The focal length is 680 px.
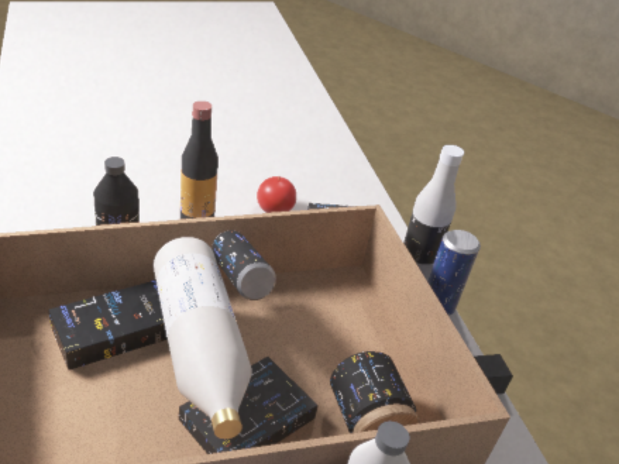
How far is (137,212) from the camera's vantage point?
1017 mm

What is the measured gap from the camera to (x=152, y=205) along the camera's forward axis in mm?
1194

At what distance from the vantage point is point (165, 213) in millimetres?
1180

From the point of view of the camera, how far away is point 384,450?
651mm

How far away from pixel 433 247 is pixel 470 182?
1.82 m

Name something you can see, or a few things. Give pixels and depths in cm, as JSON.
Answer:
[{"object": "bottle", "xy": [202, 333], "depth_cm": 77.5}, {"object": "can", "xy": [244, 265], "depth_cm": 87.2}]

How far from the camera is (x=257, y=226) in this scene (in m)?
1.02

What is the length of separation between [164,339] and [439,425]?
396 millimetres

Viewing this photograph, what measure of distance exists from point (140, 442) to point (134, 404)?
58 millimetres

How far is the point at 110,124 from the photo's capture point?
1.39 meters

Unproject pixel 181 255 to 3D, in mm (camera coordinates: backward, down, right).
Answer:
(-903, 32, -173)

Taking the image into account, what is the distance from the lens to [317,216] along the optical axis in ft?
3.43

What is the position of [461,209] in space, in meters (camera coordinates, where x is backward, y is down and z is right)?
(-2.677, -0.084, 0.568)

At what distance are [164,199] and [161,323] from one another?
0.35 meters

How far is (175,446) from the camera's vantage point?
81.9 cm
